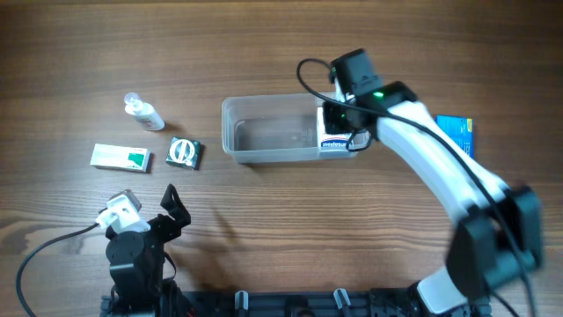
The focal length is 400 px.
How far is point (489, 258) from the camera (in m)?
0.443
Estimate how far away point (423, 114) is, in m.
0.544
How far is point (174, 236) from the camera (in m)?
0.736
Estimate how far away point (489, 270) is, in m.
0.454
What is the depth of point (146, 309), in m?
0.596
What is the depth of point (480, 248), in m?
0.435
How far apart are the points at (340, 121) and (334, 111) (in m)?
0.025
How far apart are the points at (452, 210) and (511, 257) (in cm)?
8.4
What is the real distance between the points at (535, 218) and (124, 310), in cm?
56.0
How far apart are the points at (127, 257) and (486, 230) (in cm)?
47.1
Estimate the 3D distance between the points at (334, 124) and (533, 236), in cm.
38.5
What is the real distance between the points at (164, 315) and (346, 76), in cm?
47.0
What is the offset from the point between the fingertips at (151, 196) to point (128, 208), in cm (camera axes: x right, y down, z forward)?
-4.3, 2.2, -0.7
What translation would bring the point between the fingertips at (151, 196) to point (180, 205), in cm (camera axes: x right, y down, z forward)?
6.5, 1.4, -3.1
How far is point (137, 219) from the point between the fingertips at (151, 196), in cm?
8.5
